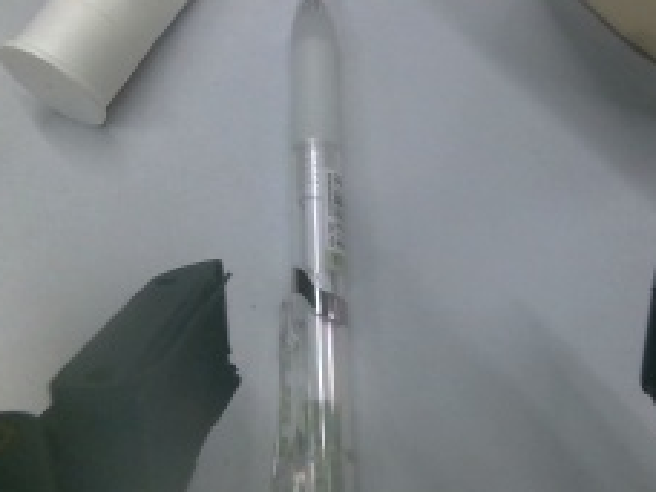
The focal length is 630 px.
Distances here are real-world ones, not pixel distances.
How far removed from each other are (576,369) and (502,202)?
41mm

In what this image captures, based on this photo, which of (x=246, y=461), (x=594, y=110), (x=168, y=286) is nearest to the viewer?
(x=168, y=286)

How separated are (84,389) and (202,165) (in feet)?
0.319

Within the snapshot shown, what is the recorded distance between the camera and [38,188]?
161 mm

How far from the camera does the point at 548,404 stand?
0.124 meters

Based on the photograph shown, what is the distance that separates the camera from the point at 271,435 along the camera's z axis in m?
0.130

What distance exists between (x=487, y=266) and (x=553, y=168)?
0.030m

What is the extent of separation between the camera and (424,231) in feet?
0.468

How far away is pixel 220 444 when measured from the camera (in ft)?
0.429

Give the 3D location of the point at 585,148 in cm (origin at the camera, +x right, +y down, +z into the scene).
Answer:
(6.2, -2.3, 14.5)

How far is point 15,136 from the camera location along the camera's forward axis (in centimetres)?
16.9

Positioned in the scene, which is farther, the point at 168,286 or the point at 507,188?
the point at 507,188

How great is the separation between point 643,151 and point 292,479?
0.109 metres

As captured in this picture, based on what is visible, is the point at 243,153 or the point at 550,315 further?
the point at 243,153

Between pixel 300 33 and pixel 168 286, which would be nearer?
pixel 168 286

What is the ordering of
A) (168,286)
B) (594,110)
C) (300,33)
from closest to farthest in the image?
1. (168,286)
2. (594,110)
3. (300,33)

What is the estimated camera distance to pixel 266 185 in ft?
0.502

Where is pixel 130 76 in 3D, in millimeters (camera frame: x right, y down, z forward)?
(-52, -45, 172)

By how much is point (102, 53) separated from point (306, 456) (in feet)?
0.339

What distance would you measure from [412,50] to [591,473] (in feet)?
0.361

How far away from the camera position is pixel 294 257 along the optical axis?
14.5 cm

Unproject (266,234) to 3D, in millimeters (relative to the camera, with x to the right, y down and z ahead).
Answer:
(-14, -3, 148)

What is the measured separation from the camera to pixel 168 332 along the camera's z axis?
0.078 metres
